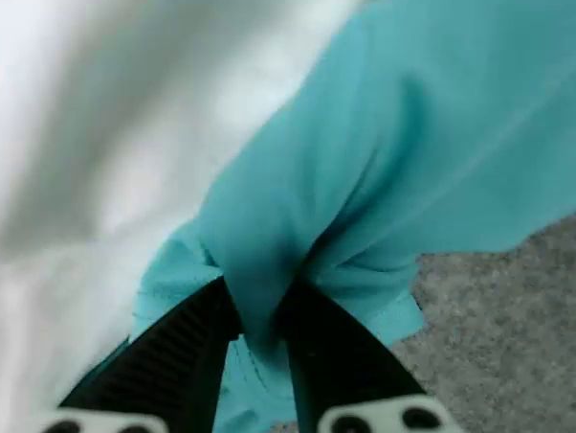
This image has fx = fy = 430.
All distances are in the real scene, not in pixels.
Question: What is the distance between the spot at pixel column 566, row 244 and the spot at pixel column 87, row 422, measured point to point?
Answer: 0.159 m

Question: Distance of the spot at pixel column 512, row 353 from the lens?
Answer: 0.183 m

Question: Could you work out the distance between the spot at pixel column 312, row 398 and the spot at pixel column 416, row 389?
Answer: 0.020 m

Question: how far the spot at pixel column 445, row 277 from the spot at pixel column 533, row 252
Answer: 0.031 m

Question: Is the spot at pixel column 87, row 422 more remote from the camera than the spot at pixel column 566, row 244? (Y/N)
Answer: N

